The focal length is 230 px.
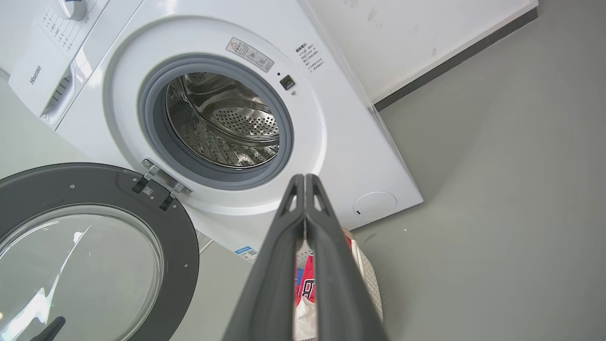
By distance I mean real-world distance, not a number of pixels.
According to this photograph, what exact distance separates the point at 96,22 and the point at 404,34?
0.926 metres

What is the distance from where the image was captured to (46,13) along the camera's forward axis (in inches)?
14.96

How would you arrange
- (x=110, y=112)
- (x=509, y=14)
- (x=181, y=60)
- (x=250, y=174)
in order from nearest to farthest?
(x=181, y=60)
(x=110, y=112)
(x=250, y=174)
(x=509, y=14)

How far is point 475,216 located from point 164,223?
2.406ft

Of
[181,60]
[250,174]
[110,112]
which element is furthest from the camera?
[250,174]

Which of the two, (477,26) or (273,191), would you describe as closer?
(273,191)

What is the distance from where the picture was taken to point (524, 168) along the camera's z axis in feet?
1.730

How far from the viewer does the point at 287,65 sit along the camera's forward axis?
0.420 m

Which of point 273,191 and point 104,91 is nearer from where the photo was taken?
point 104,91

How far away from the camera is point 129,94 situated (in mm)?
471

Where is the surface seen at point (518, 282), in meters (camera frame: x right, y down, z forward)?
(0.403, 0.211, 0.410)

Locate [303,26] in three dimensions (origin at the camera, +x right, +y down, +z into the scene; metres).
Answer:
(0.006, -0.223, 0.367)

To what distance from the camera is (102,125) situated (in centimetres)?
50.2

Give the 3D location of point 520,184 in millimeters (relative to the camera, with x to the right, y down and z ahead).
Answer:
(500, 37, 512)

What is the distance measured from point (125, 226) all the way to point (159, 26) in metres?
0.411

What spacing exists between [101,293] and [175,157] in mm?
321

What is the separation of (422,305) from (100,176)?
740 mm

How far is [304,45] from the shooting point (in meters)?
0.385

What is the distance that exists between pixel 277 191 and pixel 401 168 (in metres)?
0.311

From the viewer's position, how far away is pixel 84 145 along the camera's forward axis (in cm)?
53.5

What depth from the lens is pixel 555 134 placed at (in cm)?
52.8

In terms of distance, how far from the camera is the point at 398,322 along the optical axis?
1.616 ft

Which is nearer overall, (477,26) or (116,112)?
(116,112)
